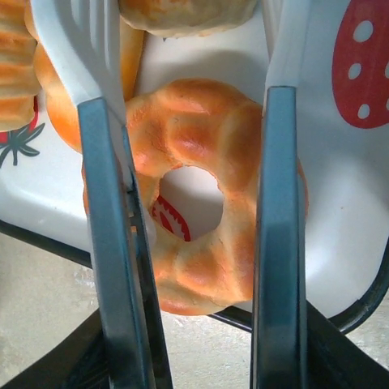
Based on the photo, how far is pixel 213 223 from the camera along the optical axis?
161 millimetres

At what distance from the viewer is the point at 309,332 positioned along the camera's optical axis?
72 mm

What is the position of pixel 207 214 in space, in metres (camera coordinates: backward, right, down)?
(-0.162, 0.007, 0.010)

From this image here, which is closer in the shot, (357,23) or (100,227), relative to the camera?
(100,227)

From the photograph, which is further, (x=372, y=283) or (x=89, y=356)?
(x=372, y=283)

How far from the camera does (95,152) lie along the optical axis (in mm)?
74

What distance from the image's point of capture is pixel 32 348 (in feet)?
0.821

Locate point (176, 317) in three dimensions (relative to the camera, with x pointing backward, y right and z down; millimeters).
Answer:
(-186, -10, 72)

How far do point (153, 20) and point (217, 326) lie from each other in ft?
0.503

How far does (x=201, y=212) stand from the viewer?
16.3cm

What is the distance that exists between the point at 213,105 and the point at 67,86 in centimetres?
6.5

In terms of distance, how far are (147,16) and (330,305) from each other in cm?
14.3

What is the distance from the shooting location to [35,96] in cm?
19.6

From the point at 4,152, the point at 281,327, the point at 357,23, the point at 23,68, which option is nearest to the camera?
the point at 281,327

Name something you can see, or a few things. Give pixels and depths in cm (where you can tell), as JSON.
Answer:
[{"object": "ring doughnut", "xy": [192, 185]}, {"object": "tray", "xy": [371, 195], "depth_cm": 12.7}]

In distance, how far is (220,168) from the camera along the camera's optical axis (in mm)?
130

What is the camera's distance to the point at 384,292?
121 mm

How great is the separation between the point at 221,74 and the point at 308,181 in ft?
0.209
